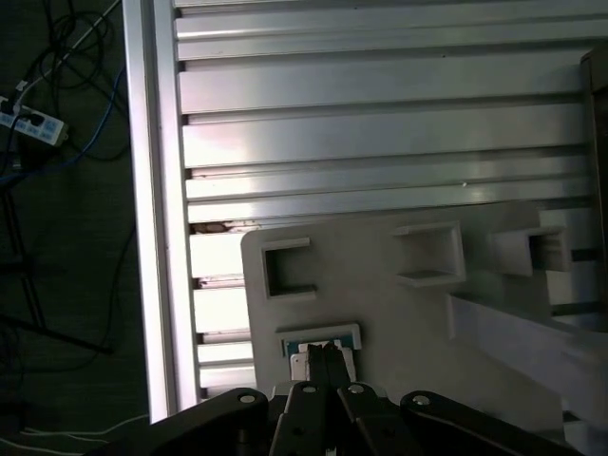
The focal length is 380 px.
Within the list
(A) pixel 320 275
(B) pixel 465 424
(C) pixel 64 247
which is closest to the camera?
(B) pixel 465 424

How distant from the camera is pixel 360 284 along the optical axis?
0.879 feet

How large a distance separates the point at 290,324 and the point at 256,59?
0.195 meters

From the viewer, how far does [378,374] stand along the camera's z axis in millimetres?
268

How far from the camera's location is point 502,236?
10.05 inches

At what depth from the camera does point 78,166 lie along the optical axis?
3.611 feet

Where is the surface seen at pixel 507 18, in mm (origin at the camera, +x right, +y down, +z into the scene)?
(155, -163, 279)

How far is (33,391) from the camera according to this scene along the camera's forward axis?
109.4 centimetres

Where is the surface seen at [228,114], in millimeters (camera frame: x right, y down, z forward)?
(-54, -89, 276)

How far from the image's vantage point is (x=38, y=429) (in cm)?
109.5

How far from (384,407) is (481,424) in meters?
0.025

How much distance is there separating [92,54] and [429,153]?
3.917 ft

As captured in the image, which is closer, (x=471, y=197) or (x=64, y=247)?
(x=471, y=197)

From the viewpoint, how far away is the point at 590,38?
280 millimetres

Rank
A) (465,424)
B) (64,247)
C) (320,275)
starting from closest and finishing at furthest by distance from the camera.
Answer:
1. (465,424)
2. (320,275)
3. (64,247)

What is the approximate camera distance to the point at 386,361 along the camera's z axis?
268mm

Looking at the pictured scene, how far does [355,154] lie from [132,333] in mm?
1038

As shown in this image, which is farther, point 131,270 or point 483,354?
point 131,270

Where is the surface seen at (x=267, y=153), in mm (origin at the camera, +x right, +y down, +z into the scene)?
(-25, -60, 275)

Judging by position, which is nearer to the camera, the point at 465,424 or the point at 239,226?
the point at 465,424

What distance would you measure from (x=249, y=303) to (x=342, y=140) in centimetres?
13.6

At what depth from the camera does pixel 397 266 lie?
269 mm

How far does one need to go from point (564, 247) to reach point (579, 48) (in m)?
0.161
